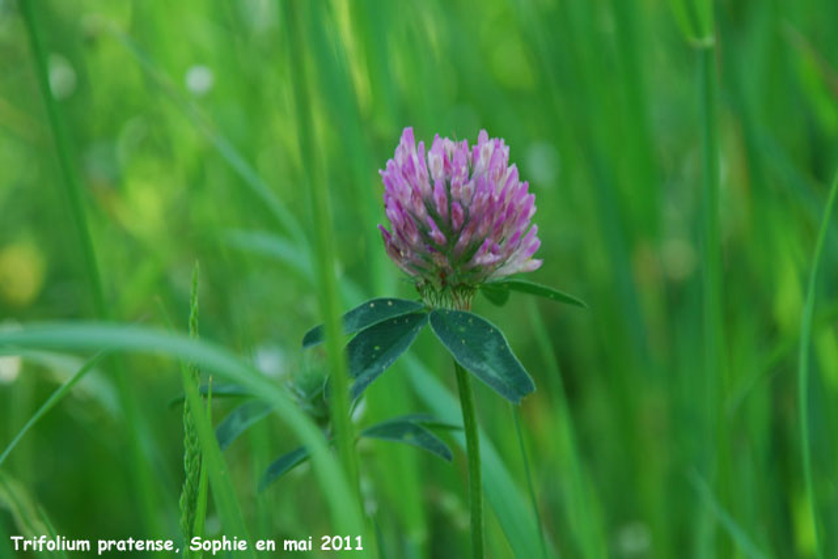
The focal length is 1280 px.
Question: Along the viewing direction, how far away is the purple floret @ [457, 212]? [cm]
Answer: It's about 20.1 centimetres away.

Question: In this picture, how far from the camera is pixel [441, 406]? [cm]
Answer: It's about 27.4 centimetres away.

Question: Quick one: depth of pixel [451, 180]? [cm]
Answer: It's roughly 20.4 centimetres from the lens.

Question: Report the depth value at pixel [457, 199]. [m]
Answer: The camera is 0.202 metres from pixel [457, 199].

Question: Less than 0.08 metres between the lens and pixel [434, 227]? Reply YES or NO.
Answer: NO

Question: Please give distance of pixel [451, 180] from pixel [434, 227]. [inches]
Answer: That's roughly 0.4 inches.

